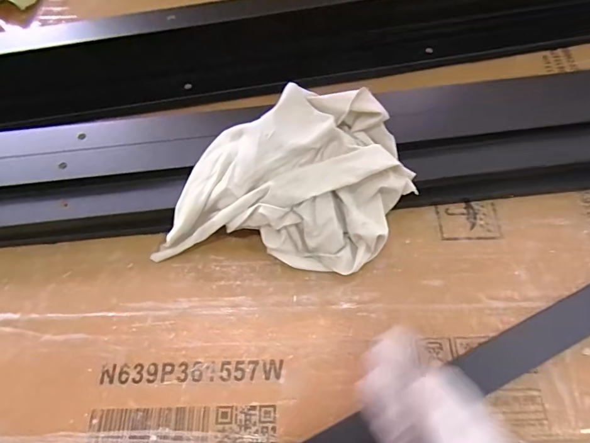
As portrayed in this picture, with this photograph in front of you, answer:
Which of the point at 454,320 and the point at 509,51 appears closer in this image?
the point at 454,320

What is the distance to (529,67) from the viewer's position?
1.686 ft

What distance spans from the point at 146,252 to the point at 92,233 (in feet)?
0.208

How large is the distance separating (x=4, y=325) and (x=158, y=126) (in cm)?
27.1

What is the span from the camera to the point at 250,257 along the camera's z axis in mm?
411

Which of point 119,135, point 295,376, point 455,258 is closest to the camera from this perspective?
point 295,376

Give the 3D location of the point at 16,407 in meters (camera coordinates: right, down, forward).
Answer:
(-0.248, 0.165, 0.352)

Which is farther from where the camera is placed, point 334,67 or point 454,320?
point 334,67

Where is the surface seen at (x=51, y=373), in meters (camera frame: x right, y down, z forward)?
(-0.224, 0.140, 0.364)

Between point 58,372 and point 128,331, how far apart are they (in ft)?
0.222

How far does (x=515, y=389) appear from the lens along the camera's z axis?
0.345m

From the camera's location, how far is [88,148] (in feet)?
1.403

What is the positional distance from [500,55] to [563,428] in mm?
459

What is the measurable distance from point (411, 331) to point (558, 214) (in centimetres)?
20.7

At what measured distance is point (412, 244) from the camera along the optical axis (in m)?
0.411

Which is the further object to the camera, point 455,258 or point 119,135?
point 119,135

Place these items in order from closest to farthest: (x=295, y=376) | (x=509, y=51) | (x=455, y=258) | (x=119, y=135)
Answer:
(x=295, y=376) < (x=455, y=258) < (x=119, y=135) < (x=509, y=51)

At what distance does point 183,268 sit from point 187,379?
0.109 m

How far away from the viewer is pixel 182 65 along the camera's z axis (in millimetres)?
552

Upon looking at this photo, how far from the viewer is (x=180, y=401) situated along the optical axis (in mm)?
349

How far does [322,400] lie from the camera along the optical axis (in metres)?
0.346

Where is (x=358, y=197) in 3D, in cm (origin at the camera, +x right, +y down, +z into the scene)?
(6.3, -2.4, 39.1)

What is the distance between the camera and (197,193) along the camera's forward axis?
388 mm
